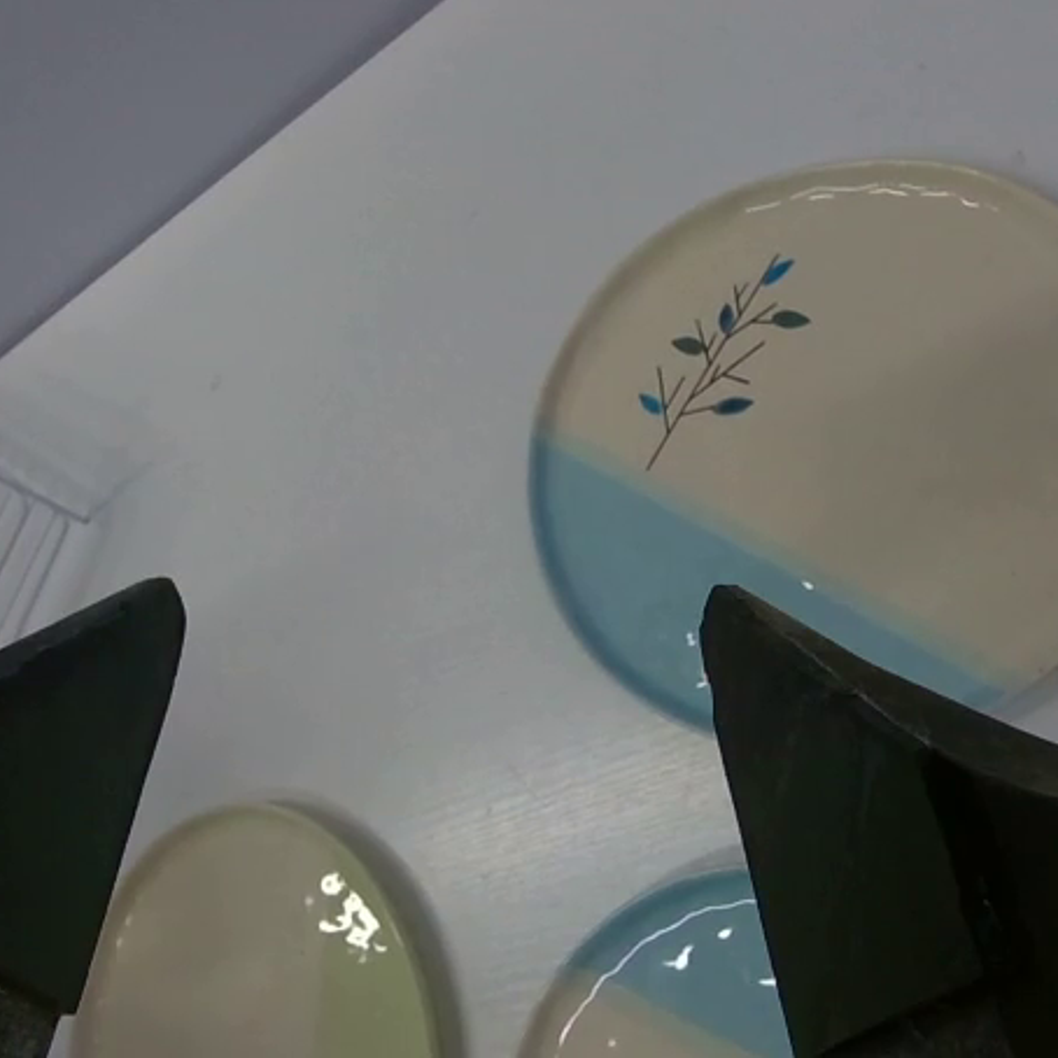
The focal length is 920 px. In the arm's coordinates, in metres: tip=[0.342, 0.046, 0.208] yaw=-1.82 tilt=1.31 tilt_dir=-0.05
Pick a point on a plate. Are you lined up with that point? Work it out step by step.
Plate: at (868, 395)
Spot straight below the gripper: (802, 724)
Offset right in the image: about 0.035 m
Offset up in the image: about 0.104 m
Image right, in the arm's axes = (cos(yaw), sin(yaw)) = (cos(-1.82), sin(-1.82)) = (-0.247, -0.969)
Image up, in the arm's axes = (-sin(yaw), cos(yaw)) = (0.969, -0.247)
Move = offset right * image right + offset up * image up = 0.035 * (-0.247, -0.969) + 0.104 * (0.969, -0.247) = (0.092, -0.060) m
Target = tip + move = (0.342, 0.046) + (0.092, -0.060) = (0.434, -0.014) m
Distance to move = sqrt(0.092^2 + (-0.060)^2) = 0.110 m
Lined up (within 0.02 m)? 0.110 >= 0.02, so no
